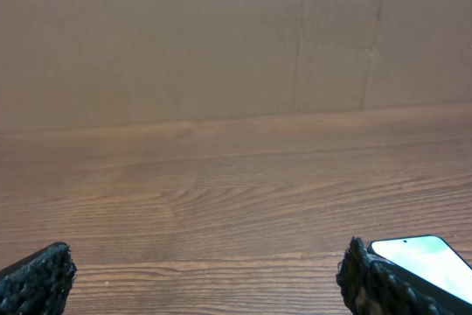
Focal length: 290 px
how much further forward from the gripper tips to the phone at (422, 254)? About 5.2 in.
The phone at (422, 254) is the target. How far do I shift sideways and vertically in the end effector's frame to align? 8.0 in to the right, 5.1 in down.
